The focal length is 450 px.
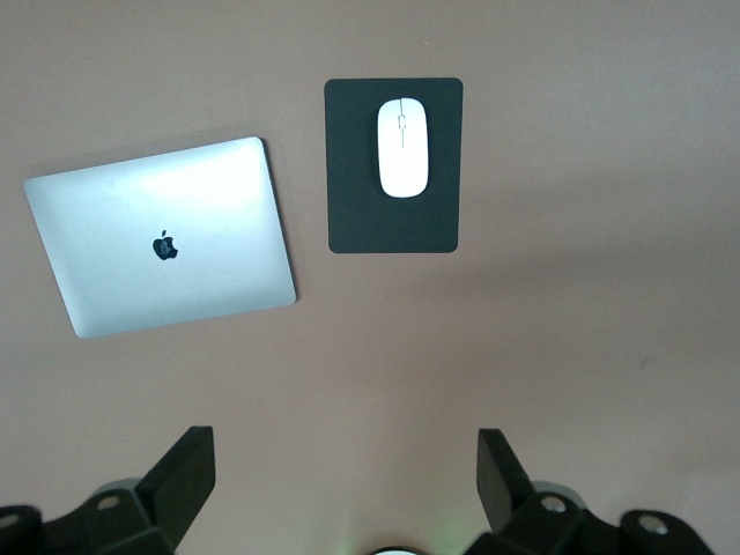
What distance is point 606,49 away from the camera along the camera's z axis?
520 millimetres

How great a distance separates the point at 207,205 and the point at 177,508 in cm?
48.7

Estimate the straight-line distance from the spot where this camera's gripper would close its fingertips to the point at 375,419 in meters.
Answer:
0.49

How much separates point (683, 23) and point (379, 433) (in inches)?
25.00

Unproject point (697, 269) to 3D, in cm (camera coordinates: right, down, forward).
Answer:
(42.5, -1.6, 58.3)

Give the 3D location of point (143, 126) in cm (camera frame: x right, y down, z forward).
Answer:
(-28.1, -19.1, 54.4)

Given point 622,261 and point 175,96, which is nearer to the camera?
point 175,96

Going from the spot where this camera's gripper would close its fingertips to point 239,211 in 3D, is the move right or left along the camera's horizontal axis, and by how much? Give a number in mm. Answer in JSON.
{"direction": "left", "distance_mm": 156}

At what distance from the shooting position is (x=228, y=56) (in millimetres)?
524

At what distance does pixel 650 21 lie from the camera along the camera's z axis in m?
0.51

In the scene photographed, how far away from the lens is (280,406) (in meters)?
0.63

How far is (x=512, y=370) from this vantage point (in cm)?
61.8

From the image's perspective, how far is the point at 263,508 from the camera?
2.212 ft

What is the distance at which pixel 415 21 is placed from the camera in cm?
51.5

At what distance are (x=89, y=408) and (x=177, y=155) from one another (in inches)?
15.16

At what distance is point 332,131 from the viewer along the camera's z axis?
21.41 inches

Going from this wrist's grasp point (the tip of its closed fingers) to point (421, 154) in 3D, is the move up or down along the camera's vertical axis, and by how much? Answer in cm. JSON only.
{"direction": "up", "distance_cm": 21.4}

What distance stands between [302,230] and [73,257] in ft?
0.99

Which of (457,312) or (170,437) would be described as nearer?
(457,312)

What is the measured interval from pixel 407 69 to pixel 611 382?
1.628 ft

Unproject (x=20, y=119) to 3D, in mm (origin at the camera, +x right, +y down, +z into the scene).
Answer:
(-431, -198, 542)

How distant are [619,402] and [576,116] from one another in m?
0.40

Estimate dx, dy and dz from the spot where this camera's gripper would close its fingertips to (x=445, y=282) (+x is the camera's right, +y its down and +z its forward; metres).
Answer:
(0.105, -0.062, 0.424)

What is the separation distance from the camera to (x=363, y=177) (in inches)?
21.91

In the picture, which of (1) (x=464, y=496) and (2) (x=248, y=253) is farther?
(1) (x=464, y=496)
